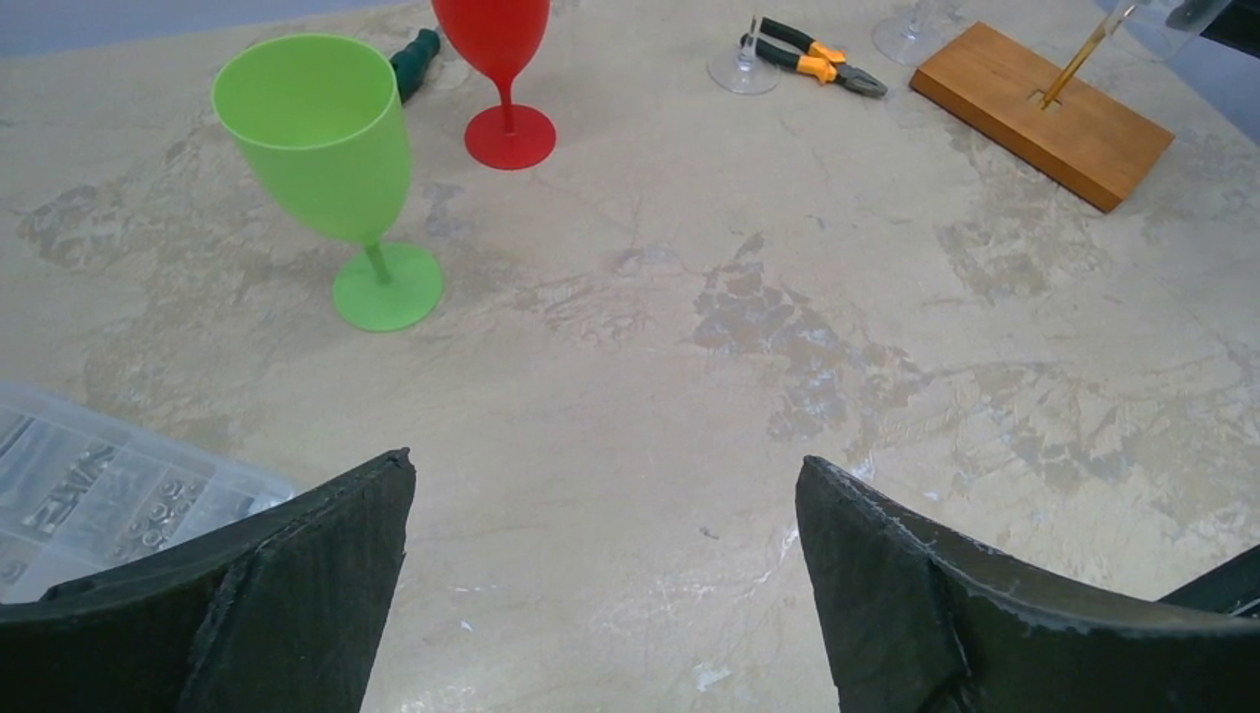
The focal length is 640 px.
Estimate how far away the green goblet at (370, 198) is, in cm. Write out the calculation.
Actual size: about 18.1 cm
Opposite edges: (273, 40), (436, 304)
Apparent size = sqrt((436 - 273)^2 + (304 - 40)^2) = 310 px
Depth = focal length * actual size / apparent size = 640 * 18.1 / 310 = 37.4 cm
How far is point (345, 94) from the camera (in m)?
0.345
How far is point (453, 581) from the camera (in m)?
0.359
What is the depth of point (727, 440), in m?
0.416
